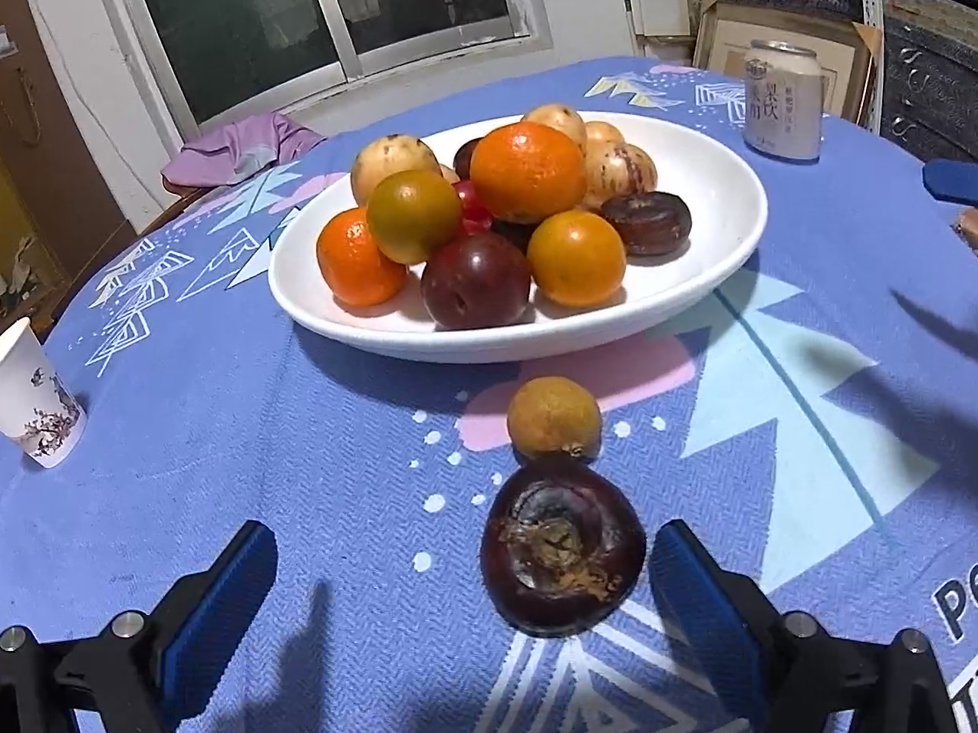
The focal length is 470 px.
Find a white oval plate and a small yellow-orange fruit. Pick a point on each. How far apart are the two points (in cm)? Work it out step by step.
White oval plate: at (725, 198), depth: about 20.0 cm
Small yellow-orange fruit: at (554, 419), depth: about 13.6 cm
Difference across the image: about 15.3 cm
Depth difference = 20.0 - 13.6 = 6.4 cm
Distance = sqrt(difference across the image^2 + depth difference^2) = sqrt(15.3^2 + 6.4^2) = 16.6 cm
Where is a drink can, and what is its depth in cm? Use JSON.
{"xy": [782, 99], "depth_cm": 22.6}
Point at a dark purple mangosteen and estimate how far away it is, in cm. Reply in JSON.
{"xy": [561, 555], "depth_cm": 11.0}
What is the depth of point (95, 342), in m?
0.335
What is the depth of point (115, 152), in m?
0.964
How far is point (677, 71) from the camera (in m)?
0.440
